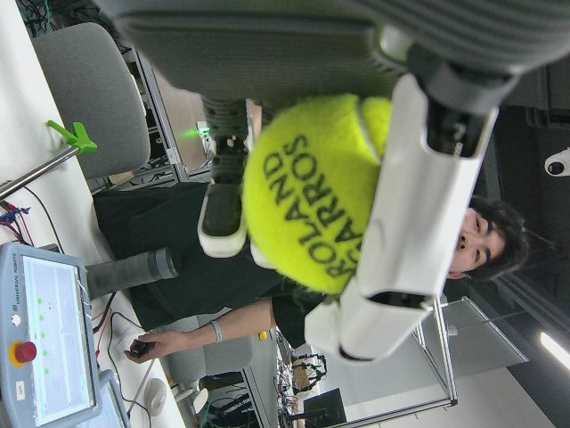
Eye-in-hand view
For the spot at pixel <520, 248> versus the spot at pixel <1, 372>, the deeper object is the spot at pixel <520, 248>.
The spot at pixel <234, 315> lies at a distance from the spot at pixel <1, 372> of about 65.1 cm.
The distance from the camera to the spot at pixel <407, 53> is 6.9 cm.
